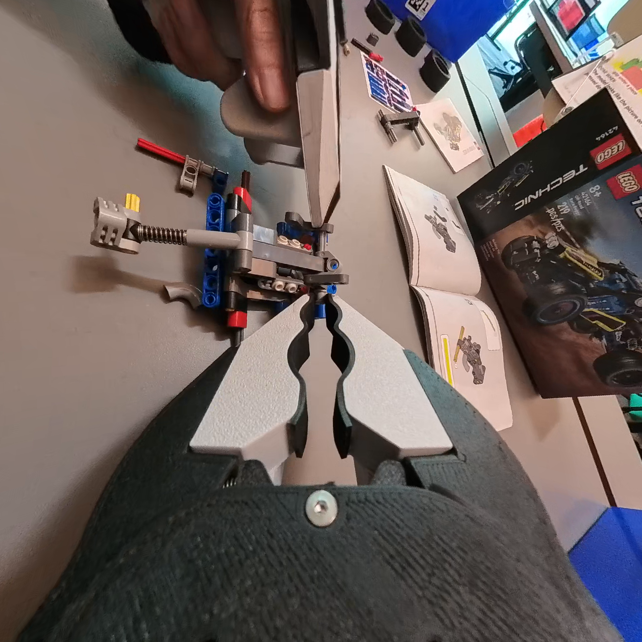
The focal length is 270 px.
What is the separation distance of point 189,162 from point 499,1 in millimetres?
601

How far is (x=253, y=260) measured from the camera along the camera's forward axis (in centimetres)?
12.4

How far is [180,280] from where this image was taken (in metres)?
0.14

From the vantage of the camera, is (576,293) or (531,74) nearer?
(576,293)

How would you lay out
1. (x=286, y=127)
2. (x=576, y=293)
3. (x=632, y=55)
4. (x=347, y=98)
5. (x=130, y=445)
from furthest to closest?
(x=632, y=55)
(x=347, y=98)
(x=576, y=293)
(x=286, y=127)
(x=130, y=445)

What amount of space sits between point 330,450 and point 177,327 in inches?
4.25

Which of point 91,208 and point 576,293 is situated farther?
point 576,293

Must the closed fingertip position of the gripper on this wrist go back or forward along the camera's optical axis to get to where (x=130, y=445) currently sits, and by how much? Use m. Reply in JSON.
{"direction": "back", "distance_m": 0.041}

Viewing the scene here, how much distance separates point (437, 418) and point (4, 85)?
23.1cm

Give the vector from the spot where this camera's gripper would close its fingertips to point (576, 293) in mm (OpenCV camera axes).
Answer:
(245, -12, 105)

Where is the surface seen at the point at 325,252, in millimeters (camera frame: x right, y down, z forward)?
(3, -38, 150)

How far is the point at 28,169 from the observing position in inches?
4.79

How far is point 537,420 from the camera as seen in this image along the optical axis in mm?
285

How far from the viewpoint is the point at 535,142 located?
268mm

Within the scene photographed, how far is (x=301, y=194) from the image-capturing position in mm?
206

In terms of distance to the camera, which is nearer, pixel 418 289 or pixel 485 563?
pixel 485 563

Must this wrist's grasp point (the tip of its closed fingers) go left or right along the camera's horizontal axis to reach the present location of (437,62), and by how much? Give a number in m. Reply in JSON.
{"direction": "right", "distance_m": 0.177}

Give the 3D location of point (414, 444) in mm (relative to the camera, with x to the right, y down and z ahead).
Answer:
(22, 29, 64)

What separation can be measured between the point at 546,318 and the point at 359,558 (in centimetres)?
33.2

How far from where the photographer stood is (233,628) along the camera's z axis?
1.47 inches

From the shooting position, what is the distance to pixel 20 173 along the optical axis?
11.9cm

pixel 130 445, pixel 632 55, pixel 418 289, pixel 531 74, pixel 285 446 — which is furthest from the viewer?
pixel 531 74

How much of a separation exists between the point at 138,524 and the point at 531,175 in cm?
38.2

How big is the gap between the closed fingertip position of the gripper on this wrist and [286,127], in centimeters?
8.5

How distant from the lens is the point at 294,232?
6.12 inches

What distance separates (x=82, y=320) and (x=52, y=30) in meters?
0.17

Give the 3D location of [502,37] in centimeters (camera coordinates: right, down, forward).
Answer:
(275.4, -429.5, 408.2)
